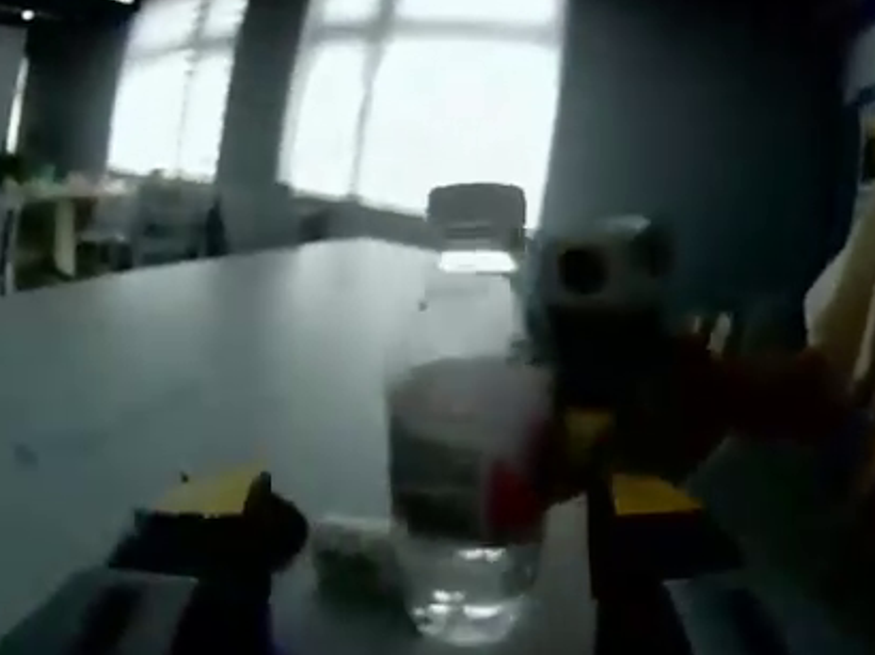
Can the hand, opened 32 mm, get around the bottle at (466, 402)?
no
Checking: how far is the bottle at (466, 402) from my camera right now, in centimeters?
12.2 cm or so.
